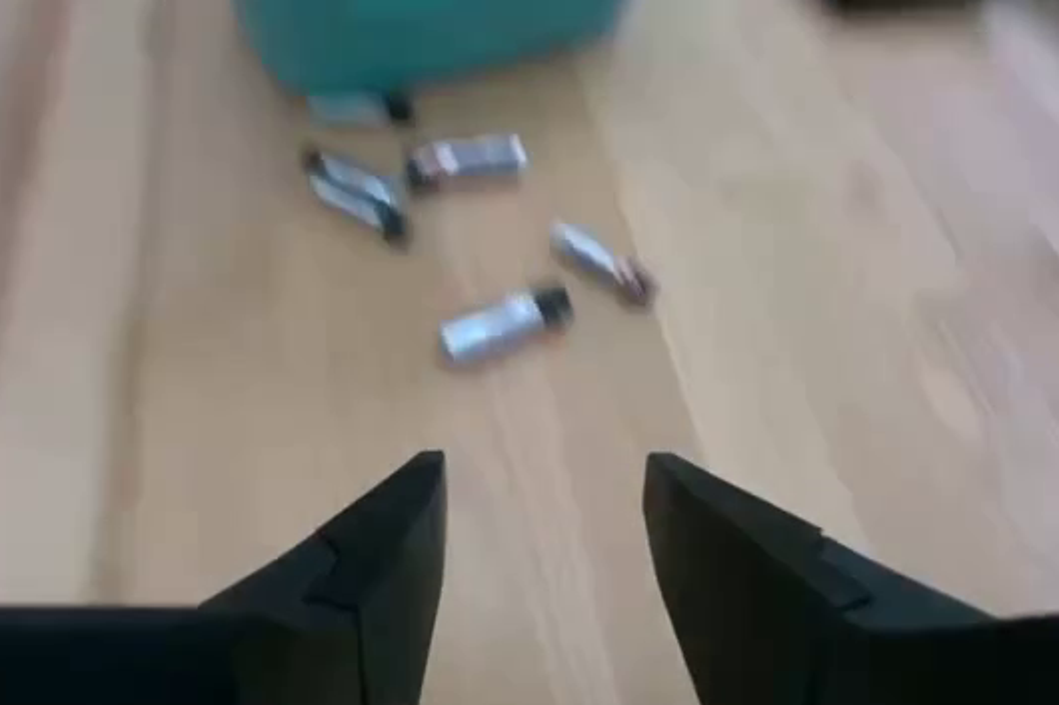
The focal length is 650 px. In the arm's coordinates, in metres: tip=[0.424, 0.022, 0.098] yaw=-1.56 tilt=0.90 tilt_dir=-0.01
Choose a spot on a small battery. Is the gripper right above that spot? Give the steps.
Small battery: pixel (536, 310)
Where the gripper would land: (515, 594)
Offset right in the image ≈ 0.007 m
Offset up in the image ≈ 0.096 m
Image right, in the arm's axes = (cos(yaw), sin(yaw)) = (cos(-1.56), sin(-1.56)) = (0.011, -1.000)
Image up, in the arm's axes = (-sin(yaw), cos(yaw)) = (1.000, 0.011)
Move = offset right × image right + offset up × image up = 0.007 × (0.011, -1.000) + 0.096 × (1.000, 0.011) = (0.096, -0.006) m
Goal = tip + move = (0.424, 0.022) + (0.096, -0.006) = (0.520, 0.016) m
Length of the move = √(0.096² + (-0.006)²) = 0.096 m
Lined up (within 0.02 m)? 0.096 ≥ 0.02, so no
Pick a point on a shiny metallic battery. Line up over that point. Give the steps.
Shiny metallic battery: pixel (576, 246)
Where the gripper would land: (515, 594)
Offset right in the image ≈ 0.024 m
Offset up in the image ≈ 0.127 m
Image right, in the arm's axes = (cos(yaw), sin(yaw)) = (cos(-1.56), sin(-1.56)) = (0.011, -1.000)
Image up, in the arm's axes = (-sin(yaw), cos(yaw)) = (1.000, 0.011)
Move = offset right × image right + offset up × image up = 0.024 × (0.011, -1.000) + 0.127 × (1.000, 0.011) = (0.127, -0.023) m
Goal = tip + move = (0.424, 0.022) + (0.127, -0.023) = (0.551, -0.001) m
Length of the move = √(0.127² + (-0.023)²) = 0.129 m
Lined up before moving (within 0.02 m)? 0.129 ≥ 0.02, so no
